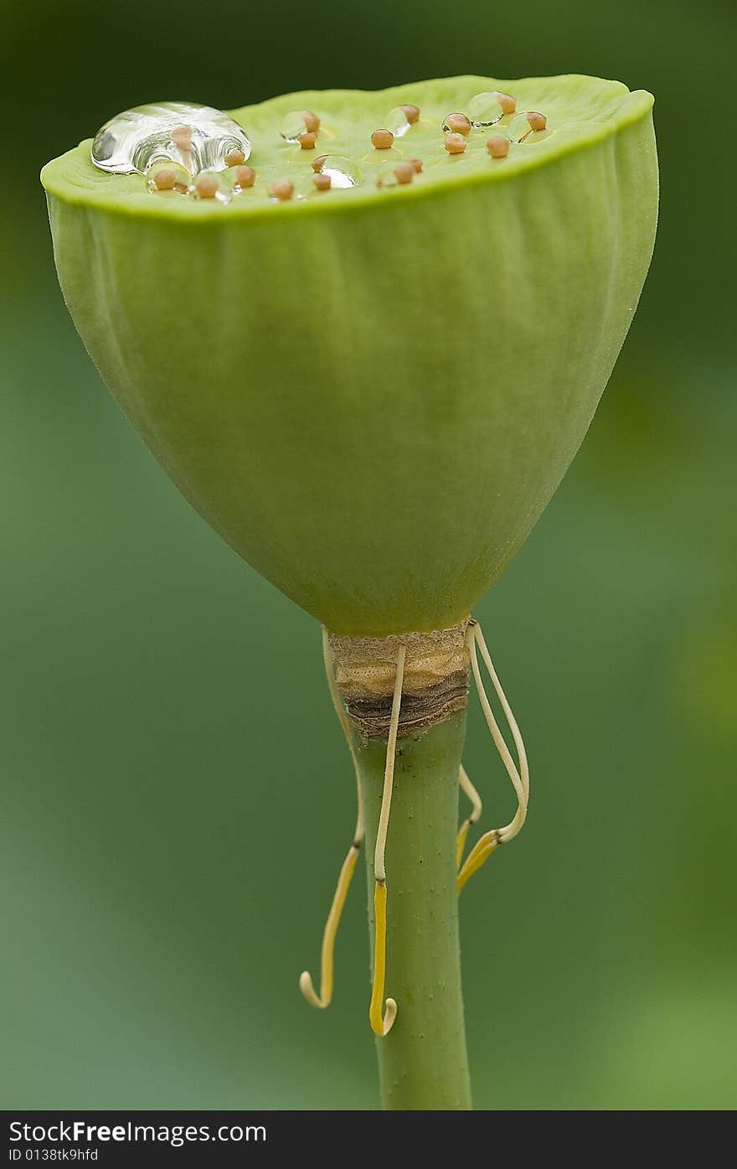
the green plant stalk depth estimate (millimeters): 177
sensor-to-curled stamen filament located at 379,870 distance (millimeters): 168
distance from camera to the green seed pod located at 369,328 (millimeters): 146
camera range to the surface at 460,325 (millimeters): 147
